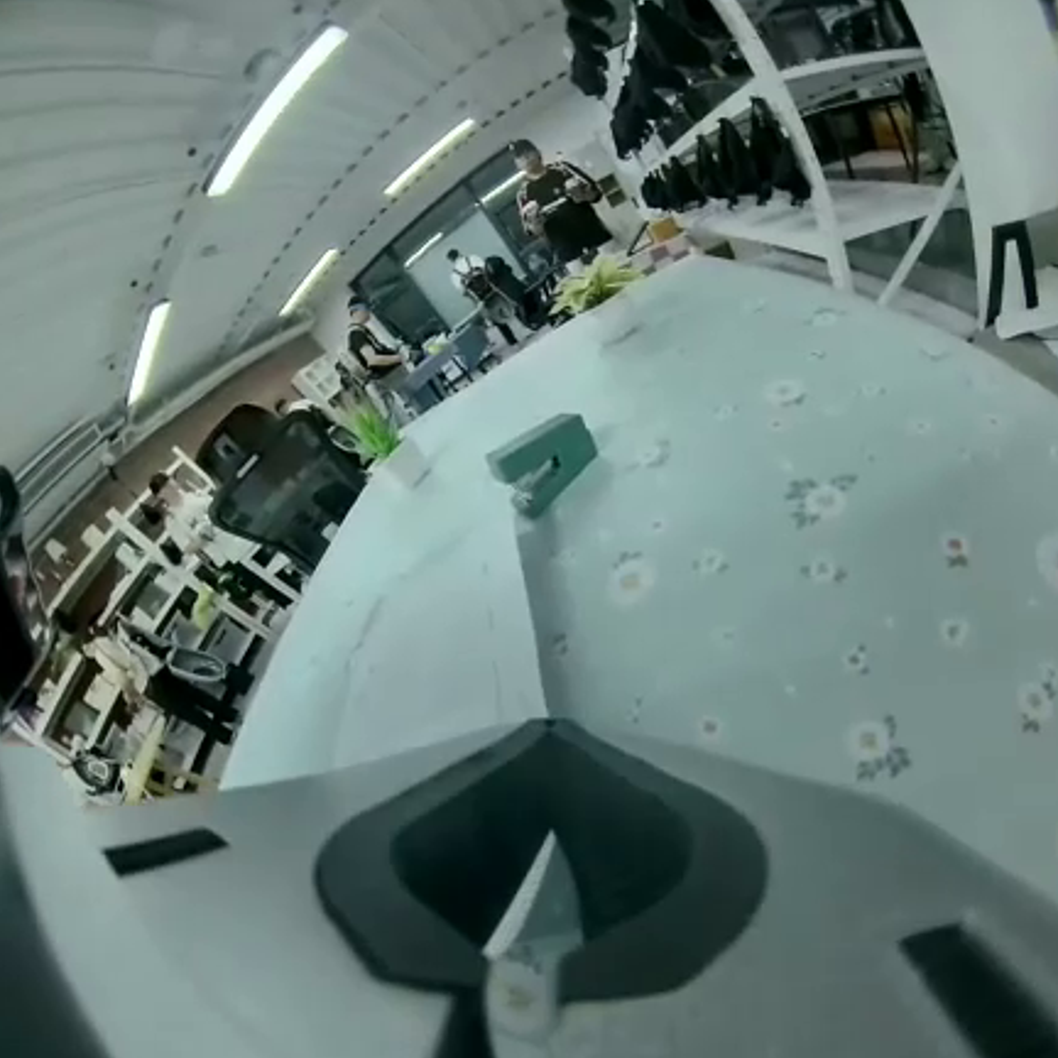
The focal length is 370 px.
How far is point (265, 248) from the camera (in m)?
2.78
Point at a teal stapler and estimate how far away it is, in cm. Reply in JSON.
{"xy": [544, 456], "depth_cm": 21.4}
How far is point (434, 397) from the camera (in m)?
3.44
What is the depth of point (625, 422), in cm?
23.7
